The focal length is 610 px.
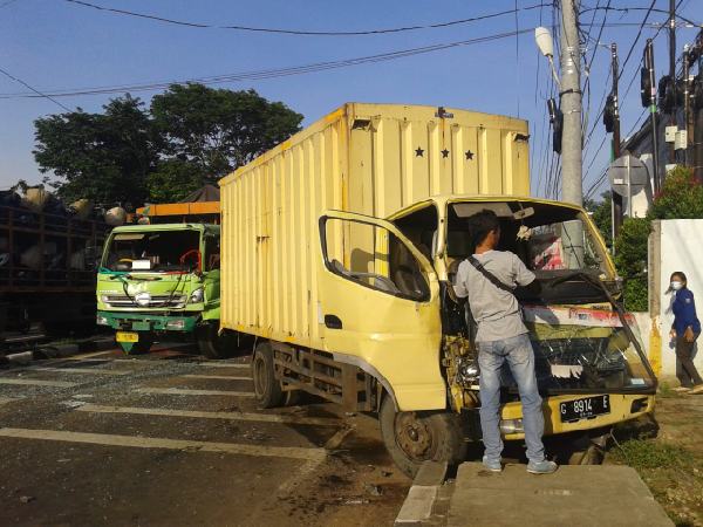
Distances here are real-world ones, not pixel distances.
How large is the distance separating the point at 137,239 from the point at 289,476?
7.65m

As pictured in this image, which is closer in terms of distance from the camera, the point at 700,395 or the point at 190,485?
the point at 190,485

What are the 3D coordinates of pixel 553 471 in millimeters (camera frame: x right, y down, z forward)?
(1255, 1292, 3762)

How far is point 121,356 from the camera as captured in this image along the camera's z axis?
39.5ft

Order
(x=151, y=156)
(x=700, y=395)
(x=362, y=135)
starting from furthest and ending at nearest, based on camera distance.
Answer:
(x=151, y=156) > (x=700, y=395) > (x=362, y=135)

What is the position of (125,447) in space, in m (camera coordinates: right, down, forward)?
(-2.12, 1.74, 5.70)

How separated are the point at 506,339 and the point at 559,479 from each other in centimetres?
89

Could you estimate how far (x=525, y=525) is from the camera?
10.0ft

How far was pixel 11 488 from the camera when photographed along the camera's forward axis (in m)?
4.66

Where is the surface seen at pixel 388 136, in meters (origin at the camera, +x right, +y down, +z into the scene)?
(0.32, -1.09, 5.19)

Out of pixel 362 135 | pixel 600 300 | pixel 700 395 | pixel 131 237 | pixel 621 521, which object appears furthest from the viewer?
pixel 131 237

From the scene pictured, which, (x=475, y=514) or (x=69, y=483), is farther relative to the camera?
(x=69, y=483)

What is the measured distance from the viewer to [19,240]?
41.5ft

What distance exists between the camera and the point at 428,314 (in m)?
4.04

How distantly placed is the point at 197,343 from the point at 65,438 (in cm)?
548

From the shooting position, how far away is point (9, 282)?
40.4 feet

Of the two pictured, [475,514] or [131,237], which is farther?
[131,237]

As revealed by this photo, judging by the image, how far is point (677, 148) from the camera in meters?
17.7

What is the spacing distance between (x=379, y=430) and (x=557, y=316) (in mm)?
2663

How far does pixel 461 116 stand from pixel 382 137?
2.87ft

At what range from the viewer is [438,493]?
3645 millimetres

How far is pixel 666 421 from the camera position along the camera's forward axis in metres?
6.09

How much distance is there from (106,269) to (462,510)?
9485 mm
